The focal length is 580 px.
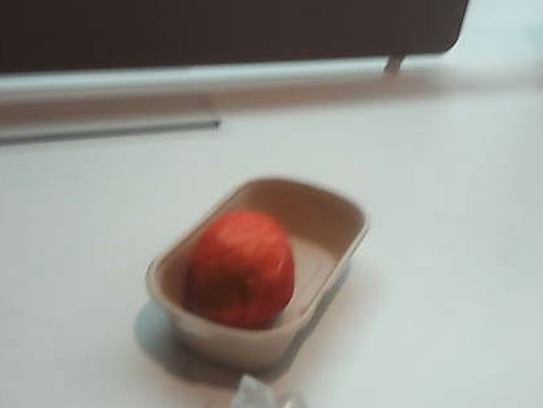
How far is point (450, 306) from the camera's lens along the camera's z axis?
0.45 m

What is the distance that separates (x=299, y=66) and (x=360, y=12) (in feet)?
0.37

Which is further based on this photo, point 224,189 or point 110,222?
point 224,189

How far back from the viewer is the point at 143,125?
0.67 metres

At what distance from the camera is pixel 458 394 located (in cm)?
37.5

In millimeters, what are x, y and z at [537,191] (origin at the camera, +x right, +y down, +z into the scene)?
(280, -13, 613)

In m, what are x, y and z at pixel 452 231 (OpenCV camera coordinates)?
(0.167, 0.025, 0.537)

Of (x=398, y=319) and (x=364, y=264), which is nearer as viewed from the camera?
(x=398, y=319)

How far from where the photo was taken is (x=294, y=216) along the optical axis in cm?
49.5

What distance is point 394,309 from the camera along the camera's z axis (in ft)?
1.44

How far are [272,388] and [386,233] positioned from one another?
0.686ft

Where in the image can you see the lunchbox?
[313,291]

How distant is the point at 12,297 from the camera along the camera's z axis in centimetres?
42.0

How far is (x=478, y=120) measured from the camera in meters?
0.76

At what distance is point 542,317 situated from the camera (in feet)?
1.46

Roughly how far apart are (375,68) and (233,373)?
0.64 meters

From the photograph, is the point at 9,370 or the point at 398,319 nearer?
the point at 9,370

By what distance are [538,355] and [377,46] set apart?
561 mm
